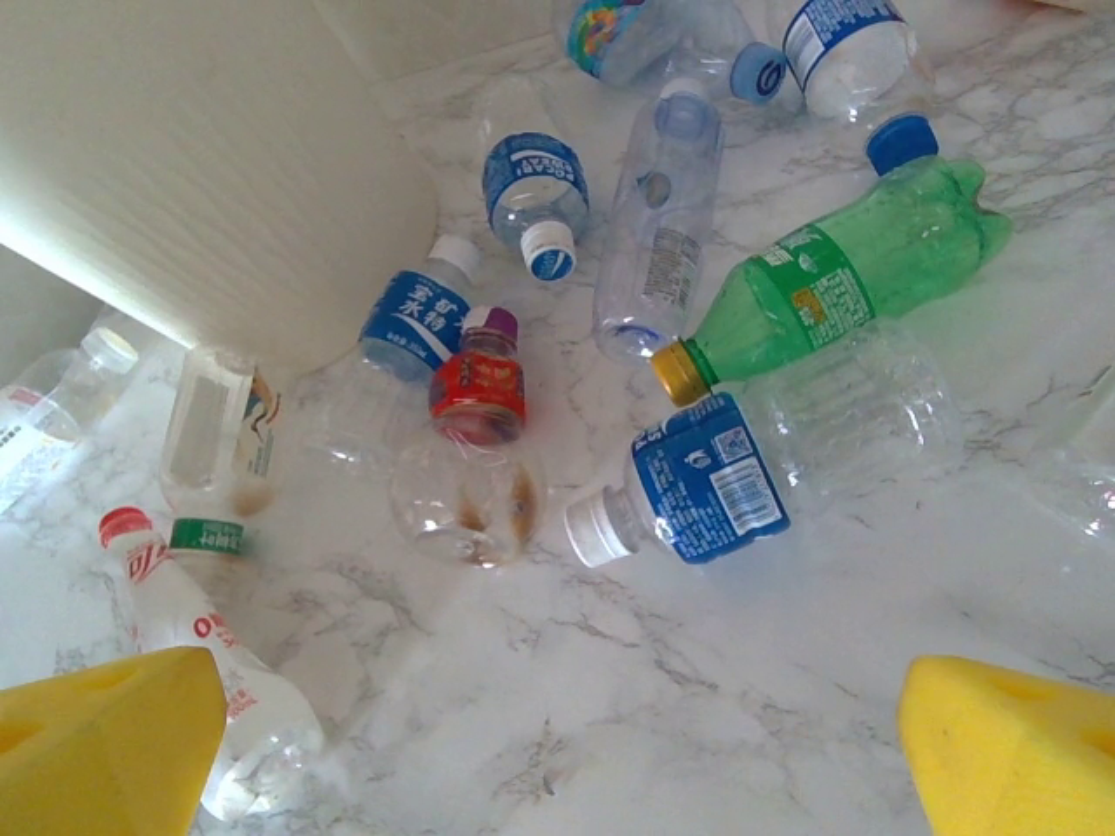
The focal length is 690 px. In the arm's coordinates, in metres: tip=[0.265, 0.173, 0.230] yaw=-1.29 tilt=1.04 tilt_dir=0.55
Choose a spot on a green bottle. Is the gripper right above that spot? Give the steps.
Green bottle: pixel (899, 248)
Where the gripper would land: (793, 791)
Gap right in the picture ≈ 0.085 m
Gap up in the picture ≈ 0.197 m
Picture right, in the arm's axes = (cos(yaw), sin(yaw)) = (cos(-1.29), sin(-1.29)) = (0.277, -0.961)
Picture up, in the arm's axes = (-sin(yaw), cos(yaw)) = (0.961, 0.277)
Move = gap right × picture right + gap up × picture up = 0.085 × (0.277, -0.961) + 0.197 × (0.961, 0.277) = (0.213, -0.027) m
Target = tip + move = (0.265, 0.173) + (0.213, -0.027) = (0.478, 0.146) m
Length of the move = √(0.213² + (-0.027)²) = 0.215 m
Lined up (within 0.02 m)? 0.215 ≥ 0.02, so no
